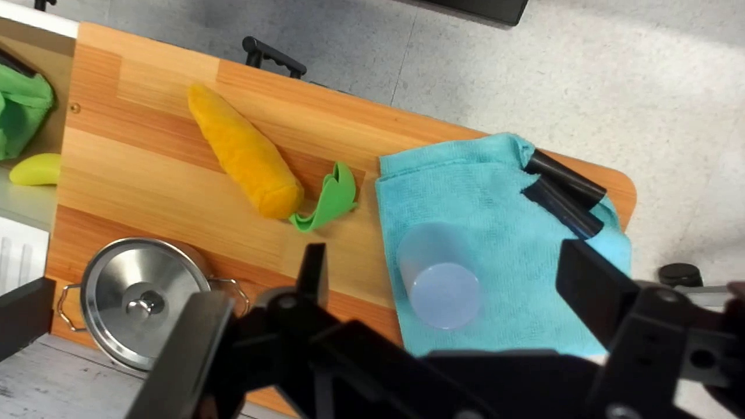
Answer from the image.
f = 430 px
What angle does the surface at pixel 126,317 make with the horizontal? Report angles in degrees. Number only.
6
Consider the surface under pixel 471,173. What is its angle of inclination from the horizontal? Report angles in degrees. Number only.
23
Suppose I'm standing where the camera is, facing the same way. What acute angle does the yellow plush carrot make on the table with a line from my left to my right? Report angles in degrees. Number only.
47
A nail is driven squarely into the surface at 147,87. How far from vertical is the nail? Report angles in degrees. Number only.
0
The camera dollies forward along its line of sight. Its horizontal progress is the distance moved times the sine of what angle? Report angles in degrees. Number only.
12
